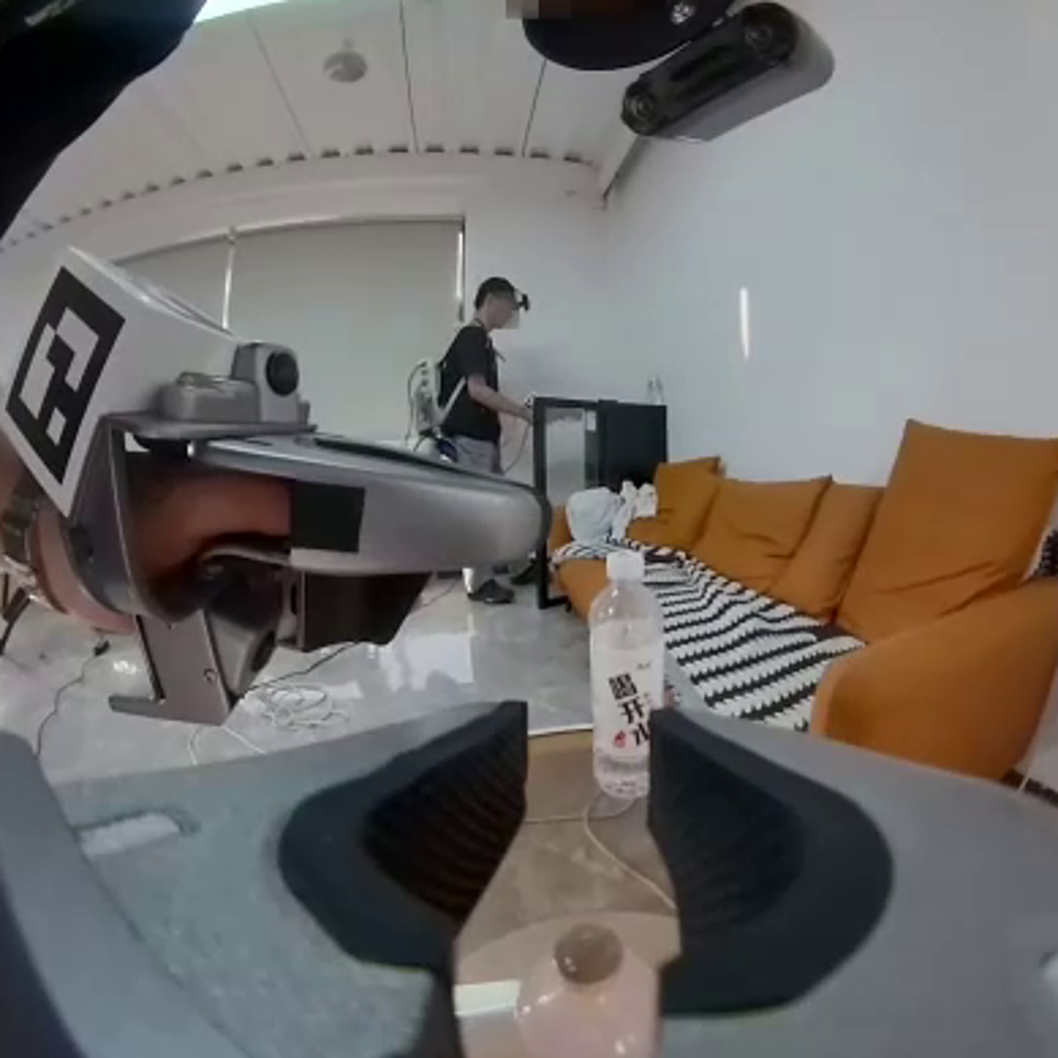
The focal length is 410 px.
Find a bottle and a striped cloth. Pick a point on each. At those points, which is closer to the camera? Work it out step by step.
Bottle: at (629, 648), depth ≈ 32.2 cm
Striped cloth: at (754, 659), depth ≈ 72.8 cm
Compare the depths: 32.2 < 72.8
Closer: bottle
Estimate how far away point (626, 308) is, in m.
2.655
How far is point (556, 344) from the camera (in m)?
2.826
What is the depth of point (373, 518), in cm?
11.4
